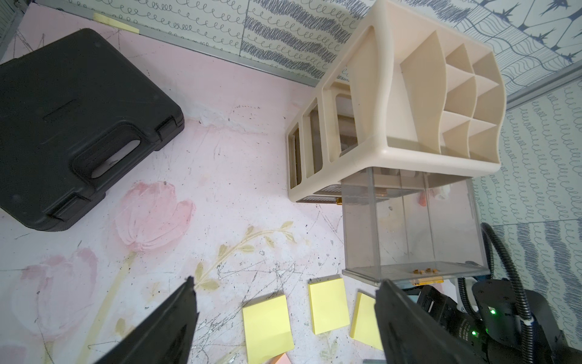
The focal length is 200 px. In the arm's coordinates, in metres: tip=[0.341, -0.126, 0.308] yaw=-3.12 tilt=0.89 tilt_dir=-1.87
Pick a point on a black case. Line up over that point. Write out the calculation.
Black case: pixel (78, 110)
Going straight down, the gripper lands at: (226, 268)
Error right in the image ~ -0.223 m
Error up in the image ~ 0.194 m
Image right, in the arm's axes = (cos(yaw), sin(yaw)) = (cos(-3.12), sin(-3.12)) = (-1.000, -0.022)
Image up, in the arm's axes = (-sin(yaw), cos(yaw)) = (0.022, -1.000)
Move = error right * image right + error up * image up = -0.223 * (-1.000, -0.022) + 0.194 * (0.022, -1.000) = (0.227, -0.189) m
New position = tip + move = (0.341, -0.126) + (0.227, -0.189) = (0.568, -0.315) m
Distance to move = sqrt(0.227**2 + (-0.189)**2) = 0.295 m
Lined up before moving (within 0.02 m)? 0.295 >= 0.02, so no
